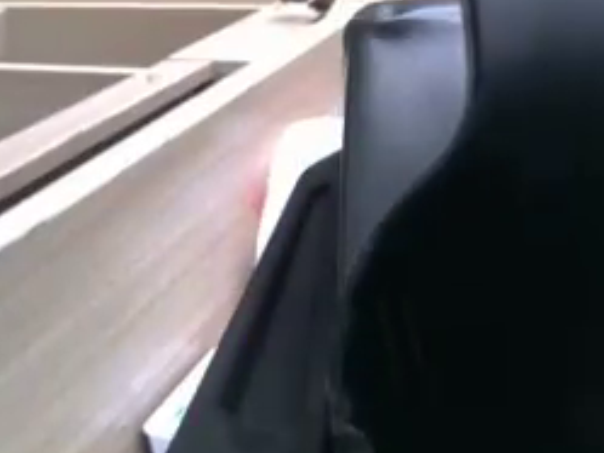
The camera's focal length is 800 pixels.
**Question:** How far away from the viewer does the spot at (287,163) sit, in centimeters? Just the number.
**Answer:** 59.8

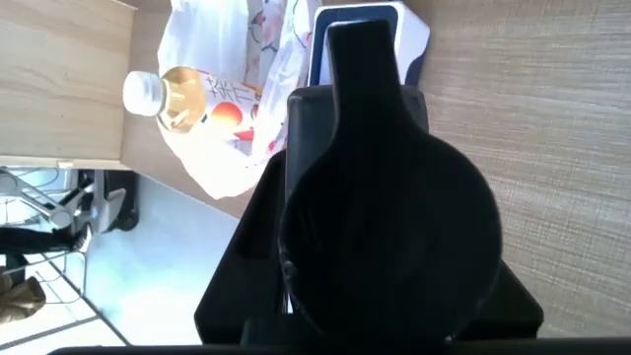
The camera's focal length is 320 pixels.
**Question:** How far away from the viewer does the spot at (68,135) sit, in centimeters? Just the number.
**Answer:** 62.3

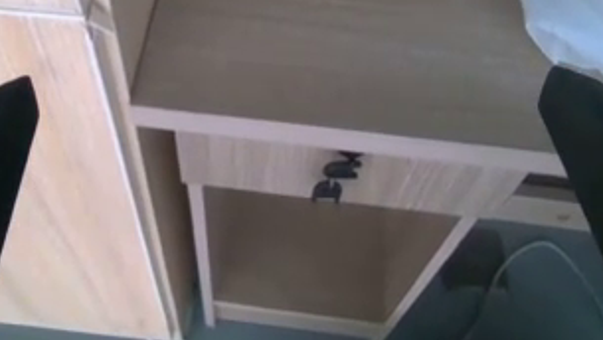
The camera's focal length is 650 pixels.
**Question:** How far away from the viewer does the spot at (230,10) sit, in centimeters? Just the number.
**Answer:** 52.5

